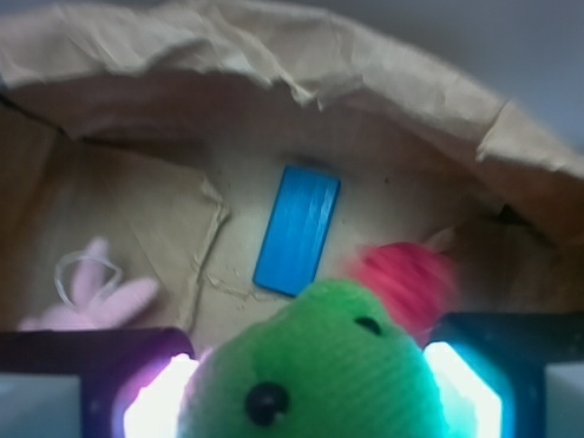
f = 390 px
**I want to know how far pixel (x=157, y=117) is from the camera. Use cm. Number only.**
19.6

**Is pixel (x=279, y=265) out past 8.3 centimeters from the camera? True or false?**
True

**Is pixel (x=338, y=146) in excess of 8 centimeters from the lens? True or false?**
True

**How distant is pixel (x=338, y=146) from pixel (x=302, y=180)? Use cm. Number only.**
2.5

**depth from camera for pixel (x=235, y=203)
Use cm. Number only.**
21.2

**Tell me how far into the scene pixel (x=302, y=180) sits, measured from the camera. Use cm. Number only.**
20.1

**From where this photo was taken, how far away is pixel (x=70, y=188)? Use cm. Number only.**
21.6

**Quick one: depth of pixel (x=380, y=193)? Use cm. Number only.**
20.8

